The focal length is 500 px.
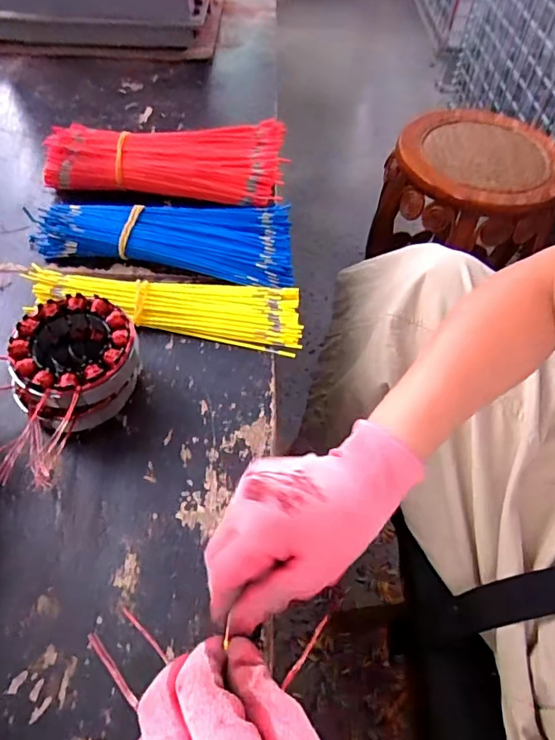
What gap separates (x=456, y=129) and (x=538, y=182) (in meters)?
0.190

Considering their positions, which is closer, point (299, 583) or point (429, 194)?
point (299, 583)

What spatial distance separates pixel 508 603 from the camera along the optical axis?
396 millimetres

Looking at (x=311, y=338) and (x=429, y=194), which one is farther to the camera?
(x=311, y=338)

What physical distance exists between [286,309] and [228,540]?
9.05 inches

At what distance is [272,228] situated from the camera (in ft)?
1.608

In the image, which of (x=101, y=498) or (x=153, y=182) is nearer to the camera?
(x=101, y=498)

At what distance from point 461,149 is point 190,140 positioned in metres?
0.611

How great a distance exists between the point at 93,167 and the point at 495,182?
68.4 centimetres

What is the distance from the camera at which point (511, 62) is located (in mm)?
1114

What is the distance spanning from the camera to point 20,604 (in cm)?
31.6

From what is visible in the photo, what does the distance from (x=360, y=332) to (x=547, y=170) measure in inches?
24.92

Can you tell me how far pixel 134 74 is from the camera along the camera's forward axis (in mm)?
700

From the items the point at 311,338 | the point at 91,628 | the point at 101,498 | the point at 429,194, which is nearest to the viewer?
the point at 91,628

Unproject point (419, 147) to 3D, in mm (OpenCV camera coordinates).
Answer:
(269, -420, 944)

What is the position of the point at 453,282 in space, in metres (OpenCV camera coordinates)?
(0.177, -0.089, 0.505)

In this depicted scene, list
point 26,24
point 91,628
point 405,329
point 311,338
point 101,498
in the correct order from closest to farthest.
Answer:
point 91,628, point 101,498, point 405,329, point 26,24, point 311,338

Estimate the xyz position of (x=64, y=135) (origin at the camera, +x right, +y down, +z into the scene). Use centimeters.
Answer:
(-22.2, -24.4, 52.1)

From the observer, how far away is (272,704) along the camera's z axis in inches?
9.40

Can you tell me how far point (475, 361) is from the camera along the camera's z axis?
0.347 m

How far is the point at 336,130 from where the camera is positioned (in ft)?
5.980

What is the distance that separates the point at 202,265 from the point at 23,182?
25.5 centimetres

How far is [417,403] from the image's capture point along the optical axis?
34.4 centimetres
